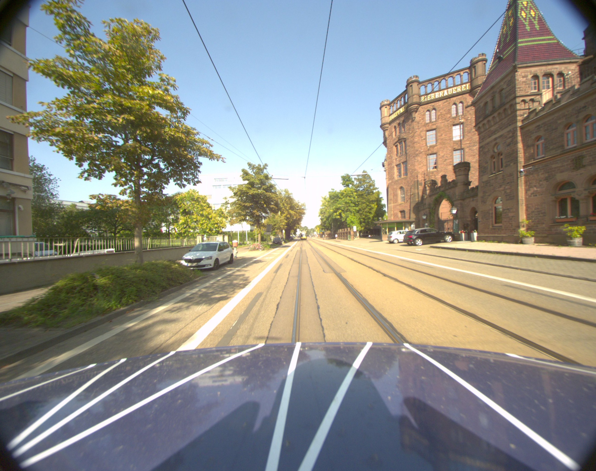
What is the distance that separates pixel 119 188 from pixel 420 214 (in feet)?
108

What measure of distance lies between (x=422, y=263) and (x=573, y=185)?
958 cm

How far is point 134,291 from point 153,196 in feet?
12.8

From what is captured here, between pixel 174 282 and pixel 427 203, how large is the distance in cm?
2932

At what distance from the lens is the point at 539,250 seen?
11.6 meters

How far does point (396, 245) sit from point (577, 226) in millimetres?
13163

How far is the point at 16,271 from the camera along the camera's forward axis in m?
6.65

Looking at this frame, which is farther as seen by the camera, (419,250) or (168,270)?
(419,250)

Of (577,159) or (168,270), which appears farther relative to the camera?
(577,159)

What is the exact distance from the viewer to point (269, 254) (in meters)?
19.8

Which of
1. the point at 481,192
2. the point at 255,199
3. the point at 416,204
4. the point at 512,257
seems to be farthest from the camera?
the point at 416,204

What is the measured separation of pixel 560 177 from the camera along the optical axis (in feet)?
39.1

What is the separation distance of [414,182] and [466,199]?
12016 millimetres

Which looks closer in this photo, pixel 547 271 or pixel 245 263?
pixel 547 271

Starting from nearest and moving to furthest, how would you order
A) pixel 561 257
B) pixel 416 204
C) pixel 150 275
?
pixel 150 275 → pixel 561 257 → pixel 416 204

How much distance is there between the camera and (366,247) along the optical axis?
23571mm

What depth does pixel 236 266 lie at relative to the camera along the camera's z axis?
12.8 m

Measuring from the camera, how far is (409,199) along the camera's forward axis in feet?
103

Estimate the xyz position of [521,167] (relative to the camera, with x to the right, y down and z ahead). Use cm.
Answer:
(1479, -466, 1393)

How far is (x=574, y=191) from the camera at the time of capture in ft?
37.9

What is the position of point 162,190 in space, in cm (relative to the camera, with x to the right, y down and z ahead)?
(-479, -164, 733)

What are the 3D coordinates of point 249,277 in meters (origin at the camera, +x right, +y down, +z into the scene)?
(-2.10, 1.68, 8.89)

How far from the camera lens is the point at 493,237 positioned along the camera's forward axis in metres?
16.0
